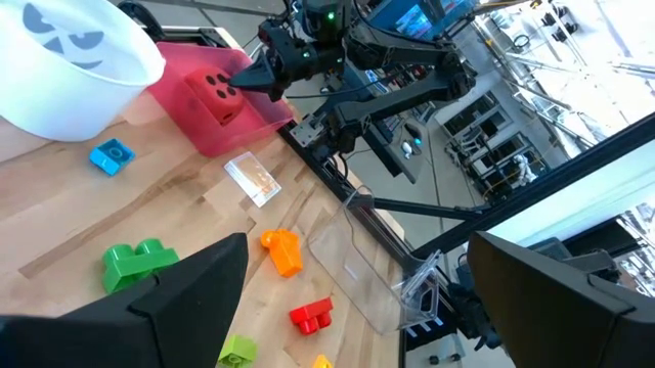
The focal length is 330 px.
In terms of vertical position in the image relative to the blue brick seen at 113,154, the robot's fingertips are further down.
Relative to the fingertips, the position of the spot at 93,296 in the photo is lower.
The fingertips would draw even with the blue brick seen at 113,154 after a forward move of 27.5cm.
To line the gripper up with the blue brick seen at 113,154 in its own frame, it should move 26.4cm to the left and 4.0cm down.
